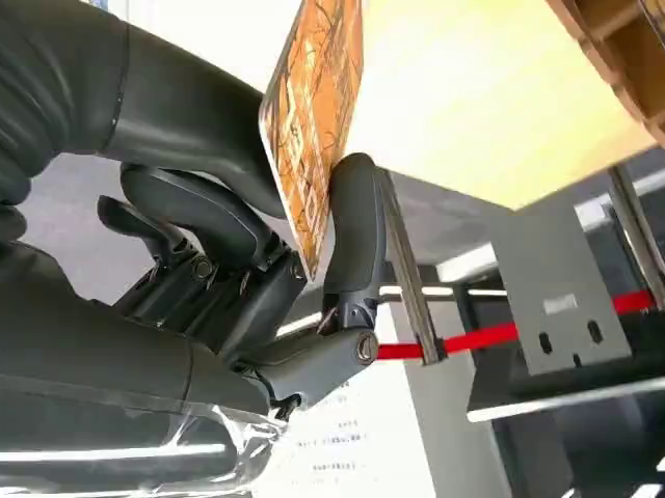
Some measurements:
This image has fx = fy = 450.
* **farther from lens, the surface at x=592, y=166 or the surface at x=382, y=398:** The surface at x=382, y=398.
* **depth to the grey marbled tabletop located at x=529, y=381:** Not in frame.
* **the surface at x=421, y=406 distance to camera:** 3.15 m.
